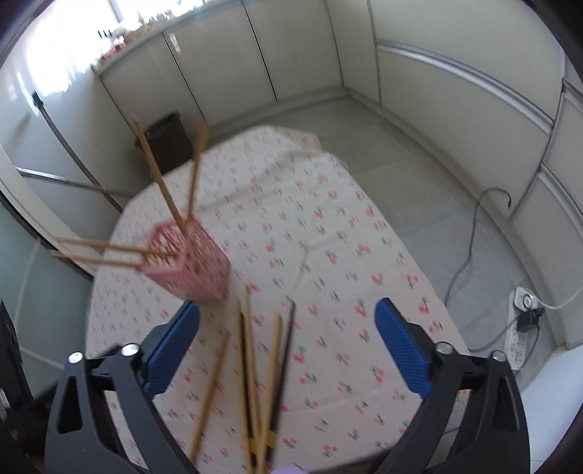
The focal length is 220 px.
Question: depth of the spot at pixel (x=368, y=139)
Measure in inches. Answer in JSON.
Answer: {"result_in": 32.9}

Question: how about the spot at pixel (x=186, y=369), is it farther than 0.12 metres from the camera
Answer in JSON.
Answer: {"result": true}

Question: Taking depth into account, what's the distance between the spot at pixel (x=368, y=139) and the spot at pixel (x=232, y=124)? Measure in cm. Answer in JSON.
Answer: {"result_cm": 75.1}

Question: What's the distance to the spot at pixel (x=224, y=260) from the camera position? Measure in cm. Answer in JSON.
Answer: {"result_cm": 31.2}

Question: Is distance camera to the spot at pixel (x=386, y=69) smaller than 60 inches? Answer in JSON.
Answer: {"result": true}

